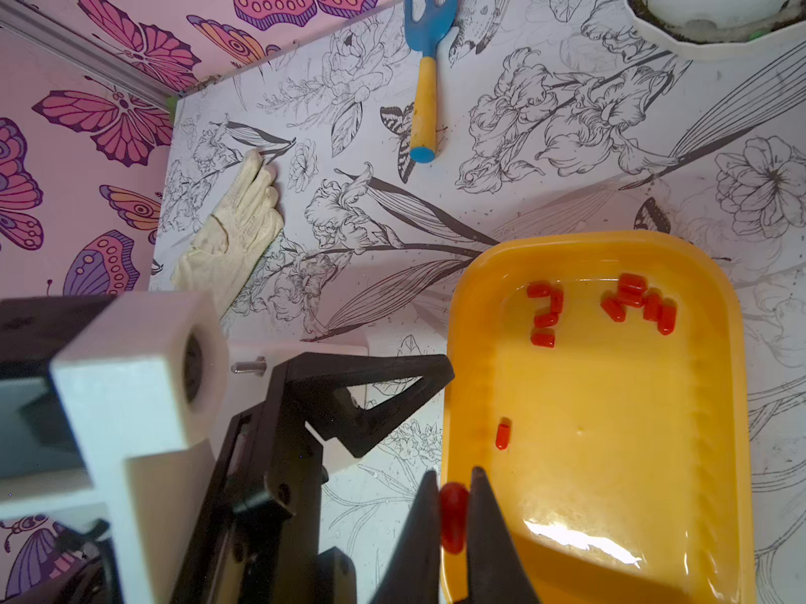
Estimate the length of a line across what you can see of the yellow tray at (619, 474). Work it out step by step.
Actual size ≈ 16.7 cm
Edge pixels: (444, 427), (746, 414)
Apparent size = sqrt((746 - 444)^2 + (427 - 414)^2) = 302 px
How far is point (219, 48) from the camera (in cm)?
53.5
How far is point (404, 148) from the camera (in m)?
0.37
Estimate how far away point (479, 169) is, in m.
0.32
